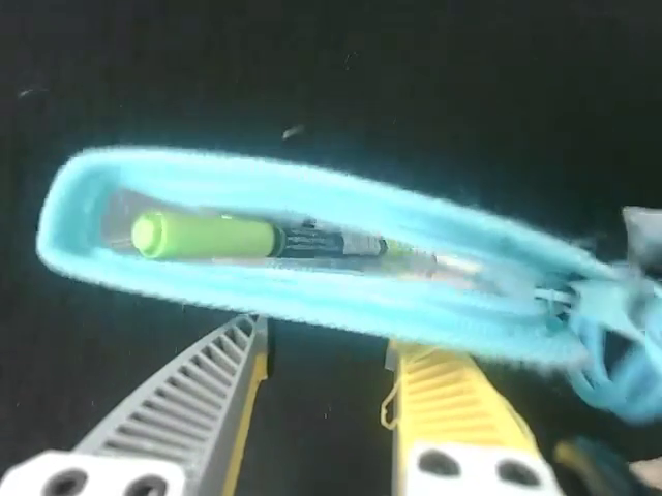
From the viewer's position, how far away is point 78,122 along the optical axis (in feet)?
1.182

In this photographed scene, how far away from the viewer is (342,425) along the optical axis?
0.935 feet

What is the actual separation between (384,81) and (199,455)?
31.2 centimetres

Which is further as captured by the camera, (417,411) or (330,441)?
(330,441)

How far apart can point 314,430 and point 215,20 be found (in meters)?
0.317

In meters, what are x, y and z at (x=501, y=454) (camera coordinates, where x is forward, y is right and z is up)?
(0.076, 0.028, -0.033)

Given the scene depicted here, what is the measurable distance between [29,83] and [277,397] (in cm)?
31.9

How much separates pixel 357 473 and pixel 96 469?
231mm

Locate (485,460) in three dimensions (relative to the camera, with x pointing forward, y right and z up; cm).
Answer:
(7.4, 2.4, -3.3)

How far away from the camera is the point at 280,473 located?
27.8cm

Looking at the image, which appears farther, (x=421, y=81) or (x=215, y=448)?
(x=421, y=81)

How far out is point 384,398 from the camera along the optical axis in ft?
0.945

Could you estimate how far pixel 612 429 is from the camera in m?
0.266

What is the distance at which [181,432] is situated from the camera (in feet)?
0.293

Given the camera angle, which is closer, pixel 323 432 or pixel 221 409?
pixel 221 409

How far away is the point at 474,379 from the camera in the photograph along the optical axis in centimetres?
10.0

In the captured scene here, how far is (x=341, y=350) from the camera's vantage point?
0.300 metres
